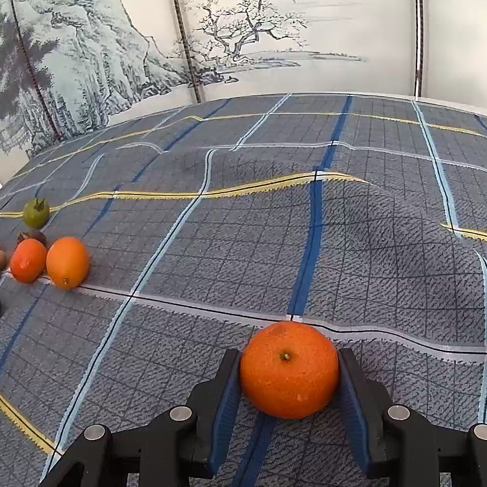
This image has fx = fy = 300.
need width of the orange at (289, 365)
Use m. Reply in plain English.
0.036 m wide.

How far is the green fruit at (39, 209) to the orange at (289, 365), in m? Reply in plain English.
Best guess: 0.344 m.

